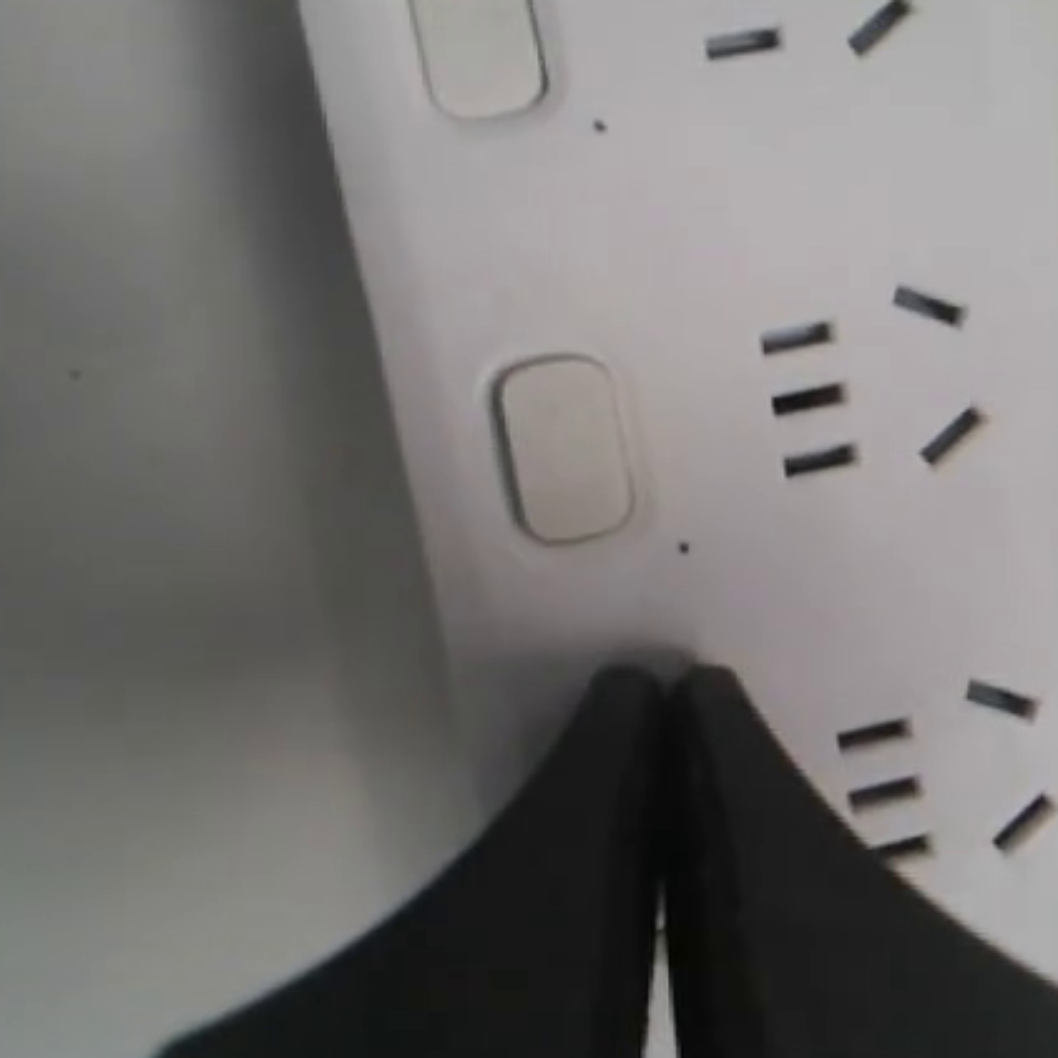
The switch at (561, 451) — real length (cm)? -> The overall length of the switch at (561, 451) works out to 1.7 cm.
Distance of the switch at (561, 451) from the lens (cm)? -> The depth of the switch at (561, 451) is 11.5 cm.
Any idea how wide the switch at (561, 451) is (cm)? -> Side to side, the width of the switch at (561, 451) is about 1.2 cm.
